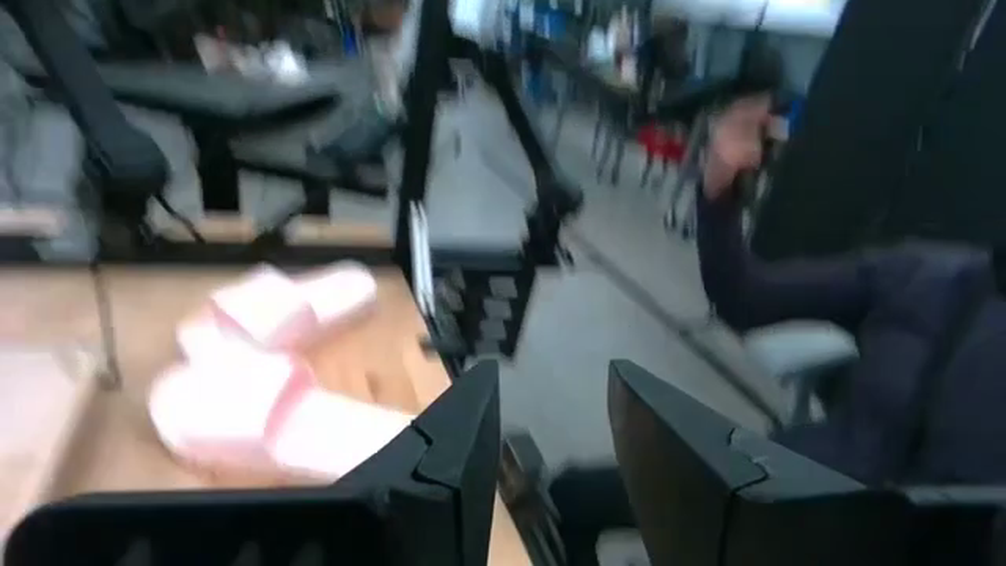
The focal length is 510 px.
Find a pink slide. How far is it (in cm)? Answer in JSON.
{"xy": [245, 418], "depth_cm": 41.0}
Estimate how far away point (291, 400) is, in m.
0.450
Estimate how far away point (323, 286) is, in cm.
62.2
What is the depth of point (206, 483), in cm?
39.7
